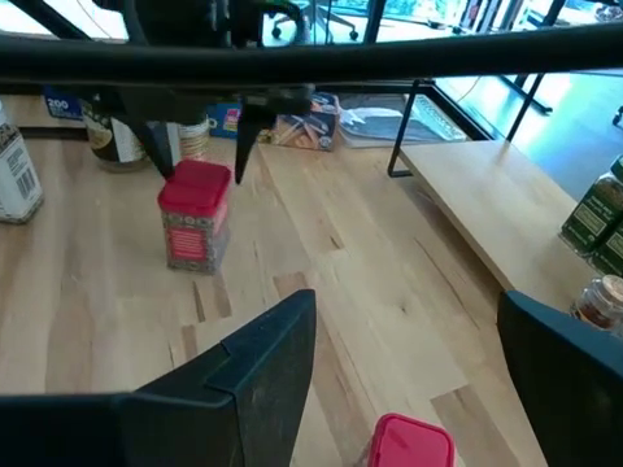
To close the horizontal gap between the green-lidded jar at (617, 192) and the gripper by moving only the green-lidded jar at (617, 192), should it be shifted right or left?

Left.

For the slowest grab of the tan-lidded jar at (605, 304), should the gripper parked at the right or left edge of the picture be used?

Left.

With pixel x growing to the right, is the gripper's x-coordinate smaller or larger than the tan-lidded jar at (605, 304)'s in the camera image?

Smaller.

